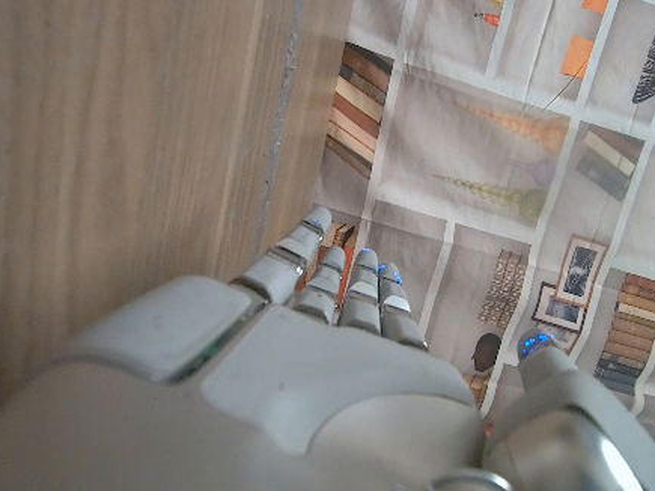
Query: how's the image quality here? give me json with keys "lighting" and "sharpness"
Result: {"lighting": "soft and fairly dim", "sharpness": "a bit soft"}
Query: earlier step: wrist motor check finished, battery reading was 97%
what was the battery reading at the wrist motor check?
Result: the battery was reading 97% at the wrist motor check.
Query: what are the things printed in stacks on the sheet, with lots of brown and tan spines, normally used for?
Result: they're books, so they're normally used for reading.
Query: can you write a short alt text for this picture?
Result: a grey robotic hand reaches toward a sheet printed with shelves of books and ornaments, next to a wood-grain panel.
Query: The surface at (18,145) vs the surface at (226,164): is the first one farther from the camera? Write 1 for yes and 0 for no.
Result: 0
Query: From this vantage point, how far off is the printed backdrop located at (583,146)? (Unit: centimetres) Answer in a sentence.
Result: By my estimate, the printed backdrop located at (583,146) is 50.7 centimeters from the camera.
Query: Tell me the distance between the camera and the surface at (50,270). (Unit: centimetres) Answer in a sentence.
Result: The z-distance from the camera to the surface at (50,270) is 13.1 centimeters.
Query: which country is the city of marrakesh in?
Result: morocco
